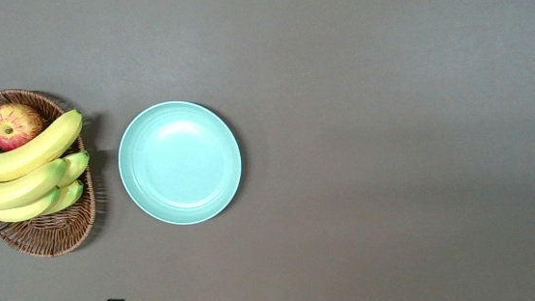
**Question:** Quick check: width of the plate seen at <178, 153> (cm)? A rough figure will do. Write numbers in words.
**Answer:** Twenty centimetres

